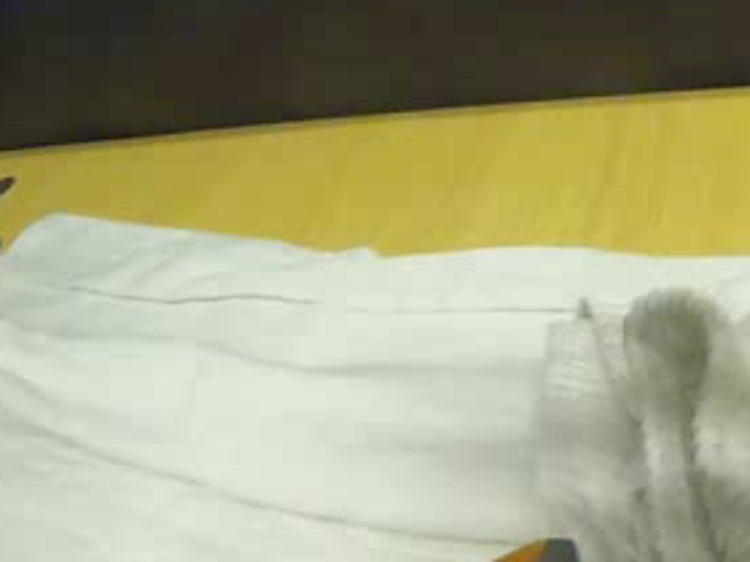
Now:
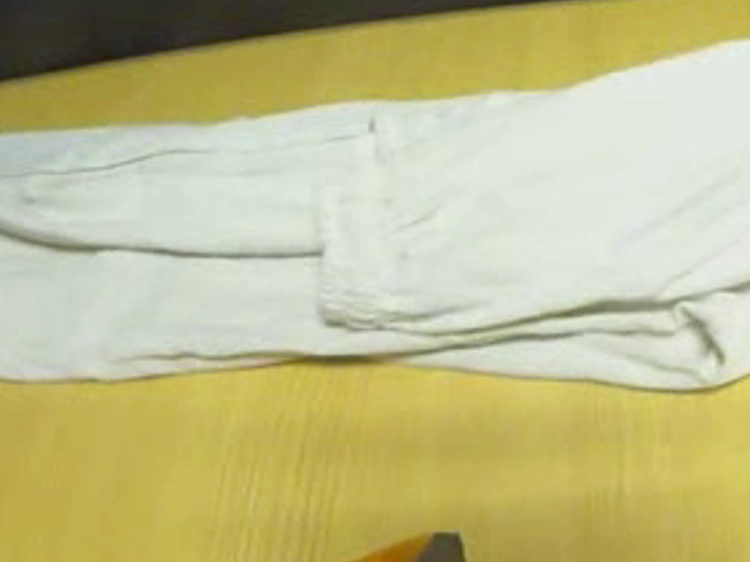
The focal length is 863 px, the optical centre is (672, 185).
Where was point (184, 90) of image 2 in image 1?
[281, 188]
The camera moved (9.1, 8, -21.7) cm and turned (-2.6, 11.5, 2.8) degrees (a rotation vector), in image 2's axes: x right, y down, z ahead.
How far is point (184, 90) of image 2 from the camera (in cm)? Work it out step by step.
Match in image 1: (281, 188)
Lens distortion: too large to triangulate
Depth ≈ 59.2 cm
